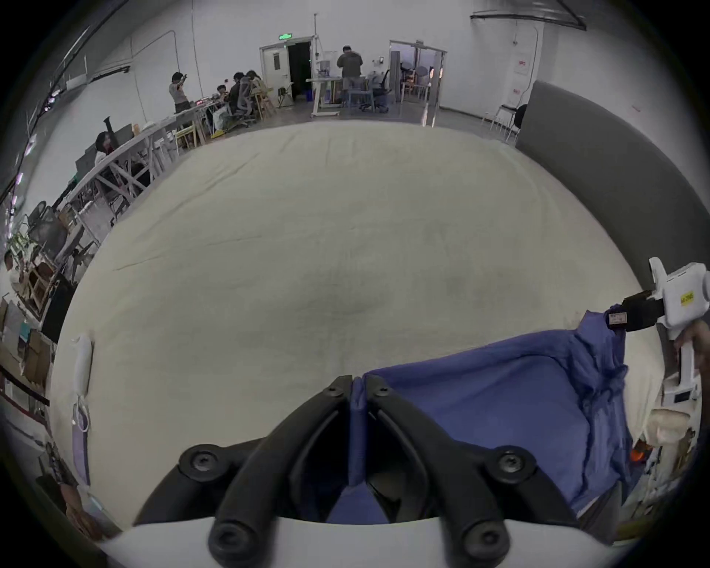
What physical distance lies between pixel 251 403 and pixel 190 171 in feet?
2.832

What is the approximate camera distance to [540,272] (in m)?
0.295

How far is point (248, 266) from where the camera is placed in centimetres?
29.3

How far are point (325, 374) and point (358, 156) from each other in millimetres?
558

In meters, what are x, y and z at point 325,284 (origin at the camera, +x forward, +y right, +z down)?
(0.276, -0.039, -0.001)

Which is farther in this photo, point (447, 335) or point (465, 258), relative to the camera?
point (465, 258)

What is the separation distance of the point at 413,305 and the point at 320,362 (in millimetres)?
134

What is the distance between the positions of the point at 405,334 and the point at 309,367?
115 mm

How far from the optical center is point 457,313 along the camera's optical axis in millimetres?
253

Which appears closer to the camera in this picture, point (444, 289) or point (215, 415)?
point (215, 415)

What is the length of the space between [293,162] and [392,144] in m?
0.346

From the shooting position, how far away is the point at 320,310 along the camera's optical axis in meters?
0.255

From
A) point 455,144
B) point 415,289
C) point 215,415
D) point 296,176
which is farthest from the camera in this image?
point 455,144

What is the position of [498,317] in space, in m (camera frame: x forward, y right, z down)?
(0.248, 0.199, 0.045)

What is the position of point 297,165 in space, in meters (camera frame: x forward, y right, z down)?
(0.496, -0.156, -0.321)

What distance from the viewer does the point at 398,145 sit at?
1.990ft

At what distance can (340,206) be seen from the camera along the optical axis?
37.6 centimetres

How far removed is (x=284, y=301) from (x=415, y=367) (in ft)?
0.583

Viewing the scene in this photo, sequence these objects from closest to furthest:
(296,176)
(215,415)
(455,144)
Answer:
(215,415) → (296,176) → (455,144)

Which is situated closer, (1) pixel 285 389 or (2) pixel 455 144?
(1) pixel 285 389

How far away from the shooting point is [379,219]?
356 millimetres

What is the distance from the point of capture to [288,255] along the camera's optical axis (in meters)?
0.305

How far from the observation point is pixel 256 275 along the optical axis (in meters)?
0.283
